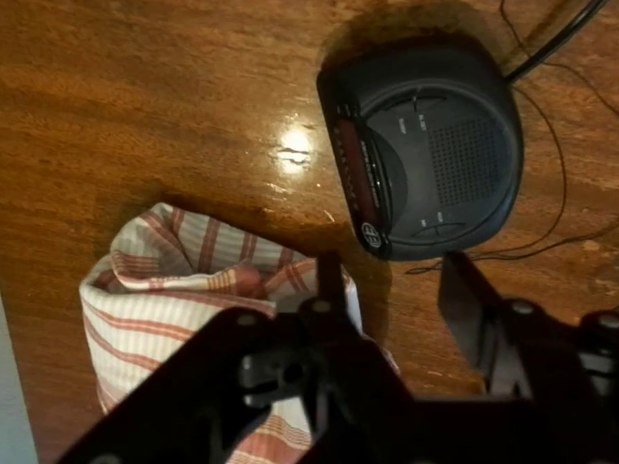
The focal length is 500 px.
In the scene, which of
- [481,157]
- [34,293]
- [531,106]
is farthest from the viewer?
[34,293]

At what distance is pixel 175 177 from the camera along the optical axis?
1.181 feet

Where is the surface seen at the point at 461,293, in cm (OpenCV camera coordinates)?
(4.4, 1.8, 14.9)

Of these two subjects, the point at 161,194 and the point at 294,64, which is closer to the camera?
the point at 294,64

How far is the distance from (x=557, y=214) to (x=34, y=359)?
1.535 feet

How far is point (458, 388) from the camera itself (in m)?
0.43

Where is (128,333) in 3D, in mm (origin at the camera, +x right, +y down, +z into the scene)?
(-118, 66, 325)

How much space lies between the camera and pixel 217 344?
0.358 feet

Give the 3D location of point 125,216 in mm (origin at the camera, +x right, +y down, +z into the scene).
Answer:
(-140, -12, 381)

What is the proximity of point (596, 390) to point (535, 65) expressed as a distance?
23.8 centimetres

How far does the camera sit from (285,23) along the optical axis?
30.0 centimetres

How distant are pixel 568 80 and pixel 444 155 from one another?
92 millimetres

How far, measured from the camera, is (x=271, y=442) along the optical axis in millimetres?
363

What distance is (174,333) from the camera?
32.6cm

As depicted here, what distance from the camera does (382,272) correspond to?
0.38 meters

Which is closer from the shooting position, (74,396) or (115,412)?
(115,412)

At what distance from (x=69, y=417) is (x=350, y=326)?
501mm

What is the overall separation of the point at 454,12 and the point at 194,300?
0.23m

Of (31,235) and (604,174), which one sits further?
(31,235)

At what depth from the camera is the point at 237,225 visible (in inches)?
14.73

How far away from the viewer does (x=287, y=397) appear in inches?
4.84

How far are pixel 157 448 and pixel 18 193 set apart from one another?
1.196 ft

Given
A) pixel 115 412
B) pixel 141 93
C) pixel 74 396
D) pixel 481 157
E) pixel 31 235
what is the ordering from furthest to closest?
pixel 74 396 → pixel 31 235 → pixel 141 93 → pixel 481 157 → pixel 115 412
